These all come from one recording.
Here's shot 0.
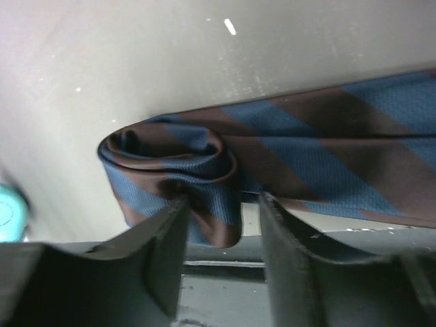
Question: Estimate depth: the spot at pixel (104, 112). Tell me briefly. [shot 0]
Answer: 203 mm or so.

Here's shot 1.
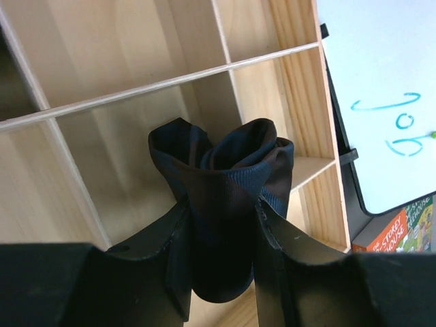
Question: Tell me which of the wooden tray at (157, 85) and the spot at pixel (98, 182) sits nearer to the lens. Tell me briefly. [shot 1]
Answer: It's the wooden tray at (157, 85).

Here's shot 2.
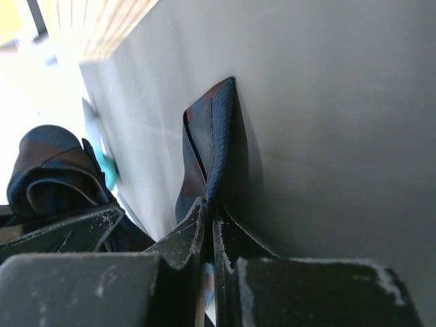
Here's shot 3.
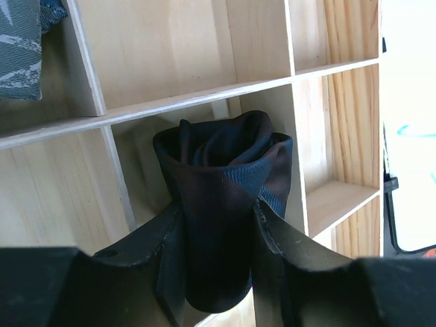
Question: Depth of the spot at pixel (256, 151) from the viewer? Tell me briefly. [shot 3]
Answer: The spot at pixel (256, 151) sits about 128 mm away.

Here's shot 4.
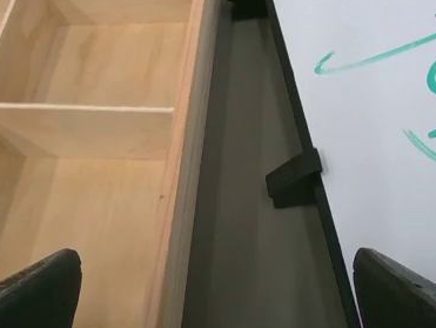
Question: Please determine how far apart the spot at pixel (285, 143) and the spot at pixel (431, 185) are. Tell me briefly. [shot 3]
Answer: Close to 268 mm.

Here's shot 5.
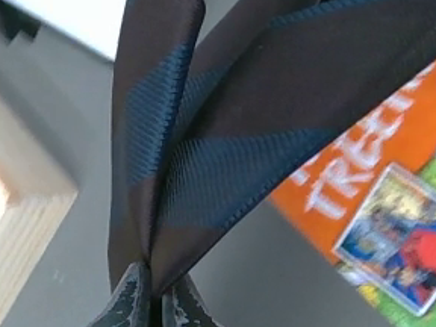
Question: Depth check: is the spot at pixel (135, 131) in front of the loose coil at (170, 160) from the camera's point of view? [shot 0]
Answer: no

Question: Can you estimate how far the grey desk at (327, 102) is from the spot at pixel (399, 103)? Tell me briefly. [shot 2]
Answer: It's about 18 mm.

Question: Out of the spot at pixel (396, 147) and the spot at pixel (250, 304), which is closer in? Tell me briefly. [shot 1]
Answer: The spot at pixel (250, 304) is closer.

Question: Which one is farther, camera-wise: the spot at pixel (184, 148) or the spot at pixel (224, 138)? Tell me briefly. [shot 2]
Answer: The spot at pixel (184, 148).

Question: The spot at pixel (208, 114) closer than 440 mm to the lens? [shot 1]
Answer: yes

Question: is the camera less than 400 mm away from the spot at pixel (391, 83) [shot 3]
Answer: yes

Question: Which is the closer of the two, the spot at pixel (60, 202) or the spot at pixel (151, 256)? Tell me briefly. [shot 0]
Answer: The spot at pixel (151, 256) sits closer.

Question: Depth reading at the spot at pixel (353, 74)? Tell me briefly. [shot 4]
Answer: 227 mm, roughly.

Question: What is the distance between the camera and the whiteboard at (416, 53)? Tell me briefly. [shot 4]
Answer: 207 mm or so.

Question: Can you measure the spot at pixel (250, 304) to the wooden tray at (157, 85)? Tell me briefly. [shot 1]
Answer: Straight line: 226 mm.

